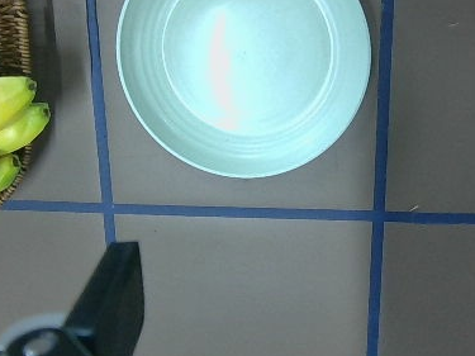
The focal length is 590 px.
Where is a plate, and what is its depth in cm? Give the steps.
Position in the image: (245, 39)
Edges: (117, 50), (370, 50)
Size in the image = 370 - 117 = 253 px
Actual size ~ 19.8 cm
Depth = focal length * actual size / size in the image = 590 * 19.8 / 253 = 46.2 cm
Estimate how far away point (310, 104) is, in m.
0.480
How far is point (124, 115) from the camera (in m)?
0.506
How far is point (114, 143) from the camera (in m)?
0.513
